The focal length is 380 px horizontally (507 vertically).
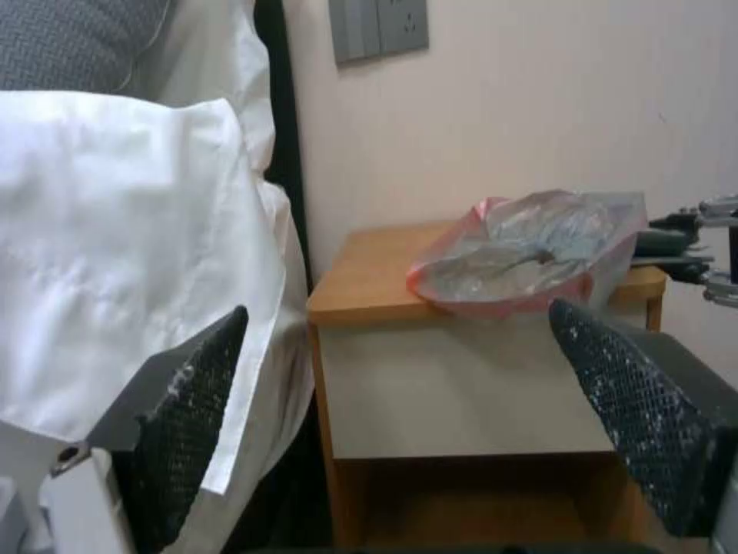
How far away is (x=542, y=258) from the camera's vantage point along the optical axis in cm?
43.3

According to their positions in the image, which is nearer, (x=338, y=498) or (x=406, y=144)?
(x=338, y=498)

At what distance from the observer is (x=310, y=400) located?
581mm

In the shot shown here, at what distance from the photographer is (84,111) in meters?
0.170

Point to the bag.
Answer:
[531,246]

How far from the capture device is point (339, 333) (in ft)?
1.517

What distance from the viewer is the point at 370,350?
464mm

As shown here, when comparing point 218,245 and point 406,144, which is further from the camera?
point 406,144

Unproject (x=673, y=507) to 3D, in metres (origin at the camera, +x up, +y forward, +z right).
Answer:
(-0.034, 0.076, 0.062)

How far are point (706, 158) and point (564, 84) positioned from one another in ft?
0.891

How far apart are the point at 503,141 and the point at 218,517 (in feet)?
2.069

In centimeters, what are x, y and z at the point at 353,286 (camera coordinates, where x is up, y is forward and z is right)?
(-0.5, 49.5, -1.9)

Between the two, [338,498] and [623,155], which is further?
[623,155]

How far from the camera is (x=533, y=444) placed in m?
0.468

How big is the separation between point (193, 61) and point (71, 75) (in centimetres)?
19.9

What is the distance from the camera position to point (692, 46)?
0.618 meters

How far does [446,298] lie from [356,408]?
164mm

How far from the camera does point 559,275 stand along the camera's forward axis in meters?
0.400
